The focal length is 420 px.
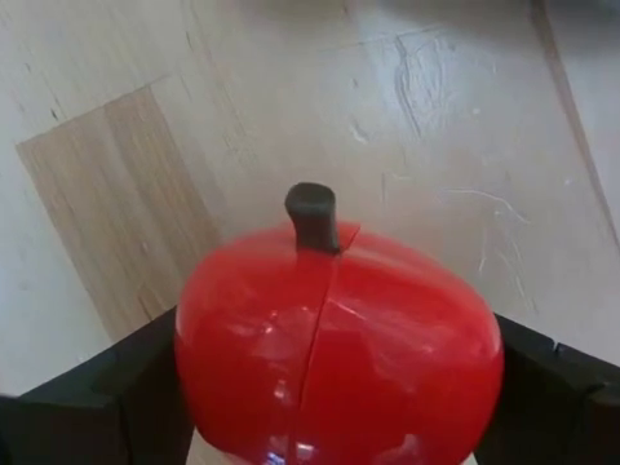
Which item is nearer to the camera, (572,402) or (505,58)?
(572,402)

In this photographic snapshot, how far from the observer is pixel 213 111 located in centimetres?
10.1

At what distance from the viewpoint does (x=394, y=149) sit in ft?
0.344

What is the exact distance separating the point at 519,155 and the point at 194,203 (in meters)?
0.082

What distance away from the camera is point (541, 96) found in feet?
0.347

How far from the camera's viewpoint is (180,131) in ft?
0.330

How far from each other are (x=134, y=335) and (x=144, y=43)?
6.8cm

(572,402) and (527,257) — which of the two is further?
(527,257)

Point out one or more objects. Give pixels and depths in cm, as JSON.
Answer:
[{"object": "red toy apple", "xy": [336, 349], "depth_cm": 5.8}]

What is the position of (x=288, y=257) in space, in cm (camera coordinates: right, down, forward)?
(-0.4, 0.4, 6.8)

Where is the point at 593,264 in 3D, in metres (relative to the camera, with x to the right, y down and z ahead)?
(0.073, 0.008, 0.112)

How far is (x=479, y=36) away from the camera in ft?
0.337

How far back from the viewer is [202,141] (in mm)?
101

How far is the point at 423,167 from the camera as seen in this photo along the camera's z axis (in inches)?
4.17

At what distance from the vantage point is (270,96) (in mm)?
101

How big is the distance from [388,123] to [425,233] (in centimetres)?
2.9

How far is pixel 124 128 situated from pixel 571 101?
0.359 ft
